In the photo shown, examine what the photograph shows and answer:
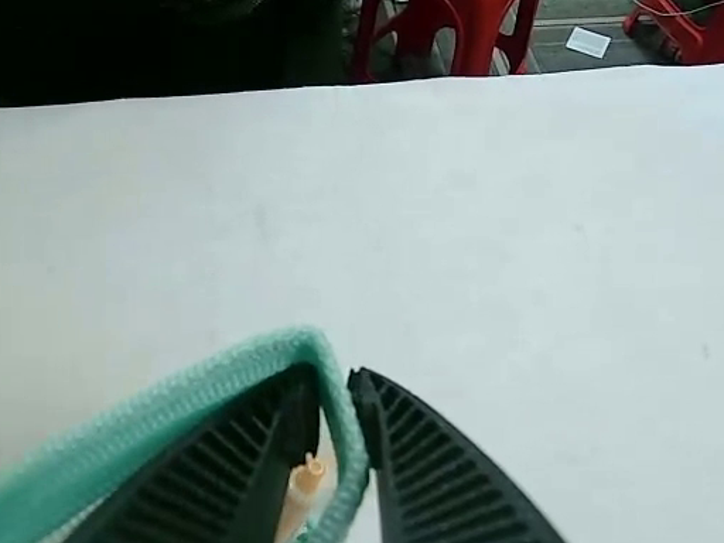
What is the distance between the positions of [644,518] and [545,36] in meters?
1.44

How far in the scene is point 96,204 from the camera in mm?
318

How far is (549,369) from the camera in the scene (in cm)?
29.8

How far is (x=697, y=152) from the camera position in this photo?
35.4 centimetres

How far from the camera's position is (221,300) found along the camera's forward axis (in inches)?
11.87

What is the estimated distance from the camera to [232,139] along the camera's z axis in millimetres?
338

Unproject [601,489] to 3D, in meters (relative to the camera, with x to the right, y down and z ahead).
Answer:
(0.105, 0.096, 0.279)

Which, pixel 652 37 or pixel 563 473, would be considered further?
pixel 652 37

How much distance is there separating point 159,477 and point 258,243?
0.22 meters

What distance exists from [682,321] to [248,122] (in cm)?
24.2

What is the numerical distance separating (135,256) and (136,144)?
0.212 feet

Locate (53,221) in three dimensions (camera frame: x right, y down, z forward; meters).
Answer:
(-0.152, -0.025, 0.313)

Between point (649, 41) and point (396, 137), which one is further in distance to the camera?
point (649, 41)

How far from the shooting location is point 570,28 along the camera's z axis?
154.6cm

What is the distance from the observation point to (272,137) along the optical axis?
33.9 cm

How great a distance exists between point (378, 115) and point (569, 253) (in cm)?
12.5

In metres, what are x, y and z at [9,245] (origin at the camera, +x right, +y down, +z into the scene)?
(-0.170, -0.013, 0.307)

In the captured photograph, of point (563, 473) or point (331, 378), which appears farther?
point (563, 473)

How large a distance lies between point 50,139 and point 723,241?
0.35 meters

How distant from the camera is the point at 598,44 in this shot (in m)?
1.53

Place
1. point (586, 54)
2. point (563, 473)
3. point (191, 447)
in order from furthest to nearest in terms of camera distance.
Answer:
1. point (586, 54)
2. point (563, 473)
3. point (191, 447)

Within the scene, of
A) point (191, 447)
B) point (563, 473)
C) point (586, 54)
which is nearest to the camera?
point (191, 447)

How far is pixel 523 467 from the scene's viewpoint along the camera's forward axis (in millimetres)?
280
